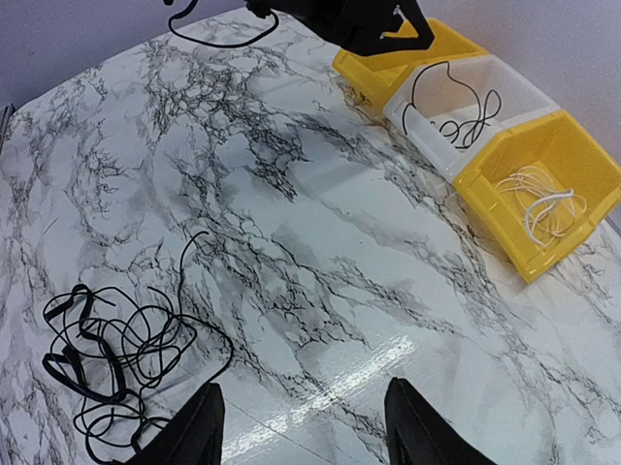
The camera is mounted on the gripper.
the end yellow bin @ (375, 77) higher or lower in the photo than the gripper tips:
Higher
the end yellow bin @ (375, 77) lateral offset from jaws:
9 cm right
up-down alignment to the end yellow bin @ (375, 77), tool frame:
9 cm up
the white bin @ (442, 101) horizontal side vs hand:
Right
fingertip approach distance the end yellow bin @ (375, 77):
35 cm
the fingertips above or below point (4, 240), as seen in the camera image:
Below
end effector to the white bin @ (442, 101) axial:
34 cm
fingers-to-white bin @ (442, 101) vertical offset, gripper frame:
7 cm up
